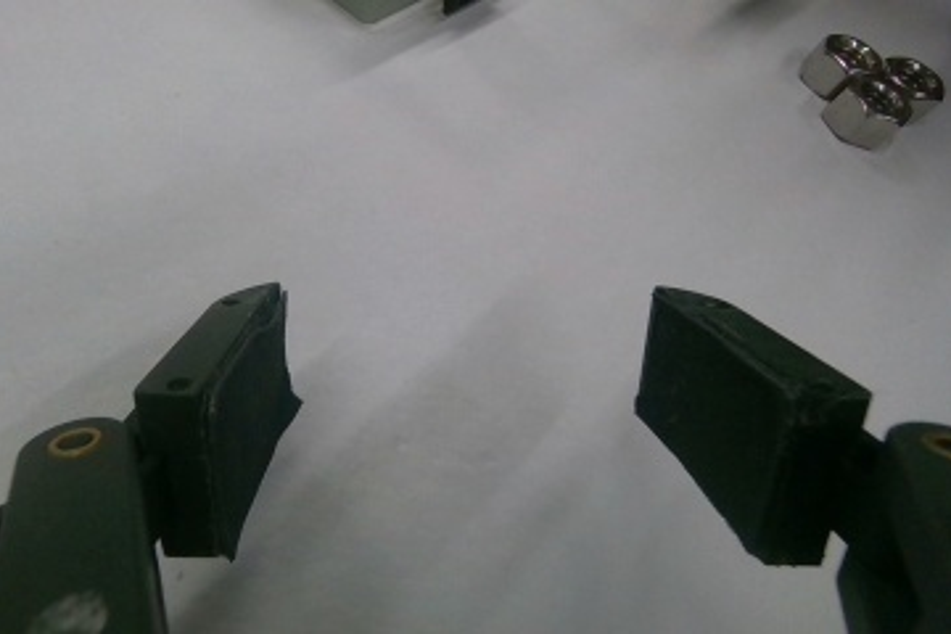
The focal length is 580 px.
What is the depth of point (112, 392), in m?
0.112
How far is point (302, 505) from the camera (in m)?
0.109
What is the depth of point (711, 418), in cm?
7.8
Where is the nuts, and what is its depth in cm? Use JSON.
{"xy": [873, 85], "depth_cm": 18.8}
